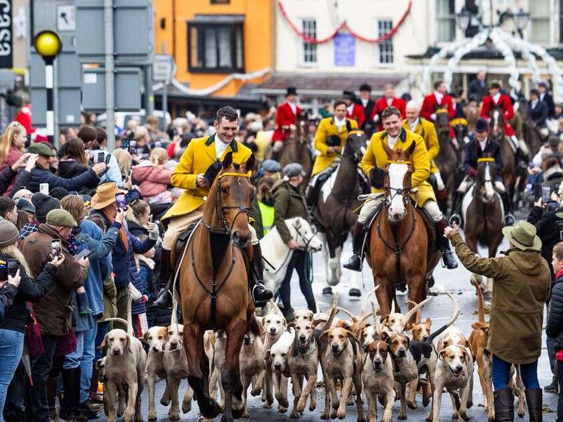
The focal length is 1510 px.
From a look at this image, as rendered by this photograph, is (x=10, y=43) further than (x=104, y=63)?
Yes

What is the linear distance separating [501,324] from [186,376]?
3.12m

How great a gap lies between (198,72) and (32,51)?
145 feet

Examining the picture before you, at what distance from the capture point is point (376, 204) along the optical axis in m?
17.1

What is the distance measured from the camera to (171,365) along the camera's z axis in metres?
13.5

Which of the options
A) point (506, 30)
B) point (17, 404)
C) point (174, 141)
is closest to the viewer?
point (17, 404)

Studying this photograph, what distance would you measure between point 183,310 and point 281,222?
18.9ft

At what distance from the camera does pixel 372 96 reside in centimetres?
5858

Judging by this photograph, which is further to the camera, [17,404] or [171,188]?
[171,188]

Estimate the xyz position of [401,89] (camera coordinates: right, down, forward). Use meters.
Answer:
(4.90, -4.96, 61.57)

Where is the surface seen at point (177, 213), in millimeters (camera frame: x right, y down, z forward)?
(-939, 21, 13768)

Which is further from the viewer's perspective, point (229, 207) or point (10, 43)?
point (10, 43)

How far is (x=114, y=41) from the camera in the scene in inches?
738

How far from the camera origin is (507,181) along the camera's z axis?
27826 millimetres

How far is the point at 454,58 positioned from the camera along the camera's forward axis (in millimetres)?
44525

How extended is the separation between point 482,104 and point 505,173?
144 inches

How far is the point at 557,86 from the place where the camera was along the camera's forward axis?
45.2 meters

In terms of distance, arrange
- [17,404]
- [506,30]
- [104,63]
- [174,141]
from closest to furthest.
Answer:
[17,404] < [104,63] < [174,141] < [506,30]

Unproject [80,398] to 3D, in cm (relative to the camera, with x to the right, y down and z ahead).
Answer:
(-176, 164, 1329)

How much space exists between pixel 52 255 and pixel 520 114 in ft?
78.4

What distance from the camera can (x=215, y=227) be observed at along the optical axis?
1275cm

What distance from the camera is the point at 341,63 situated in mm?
63047

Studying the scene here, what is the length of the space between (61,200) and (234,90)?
5237 centimetres
